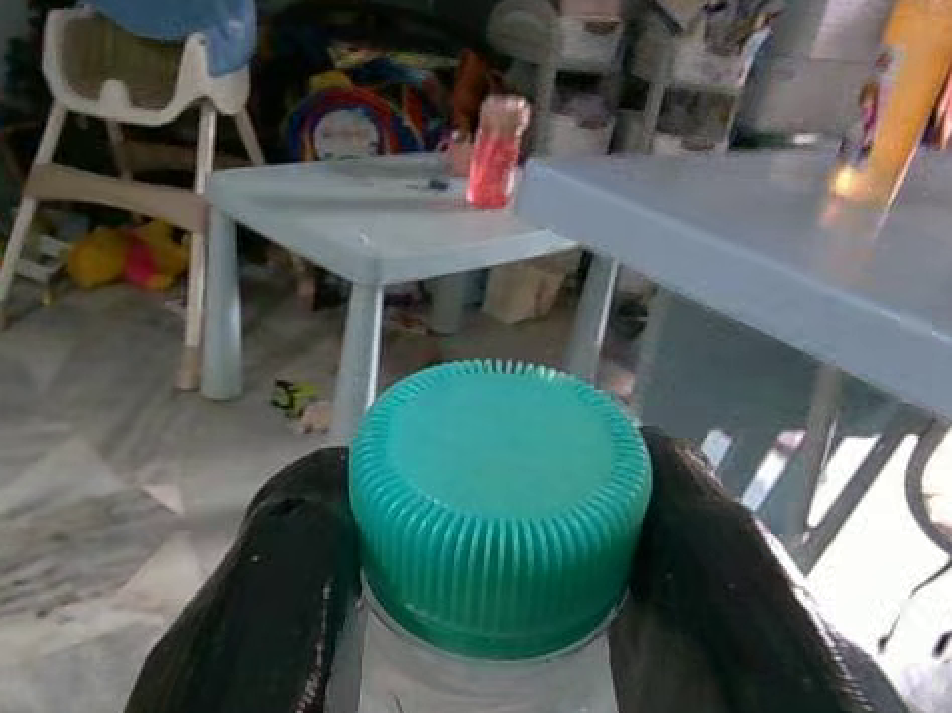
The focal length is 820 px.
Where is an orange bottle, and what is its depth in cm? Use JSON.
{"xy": [928, 21], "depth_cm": 60.0}
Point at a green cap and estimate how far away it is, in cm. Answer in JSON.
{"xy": [501, 477], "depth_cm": 7.9}
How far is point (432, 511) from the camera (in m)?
0.075
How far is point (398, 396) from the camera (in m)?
0.092
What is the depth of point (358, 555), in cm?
8.0
